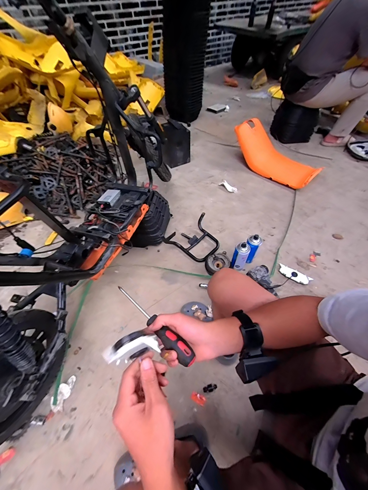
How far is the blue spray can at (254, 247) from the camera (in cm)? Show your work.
Edges: (260, 237), (246, 262)
Actual size ≈ 14.1 cm
Size in the image = √((260 − 246)² + (262 − 237)²) = 29 px
Focal length ≈ 200 px
Depth = focal length × actual size / size in the image = 200 × 14.1 / 29 = 97.2 cm
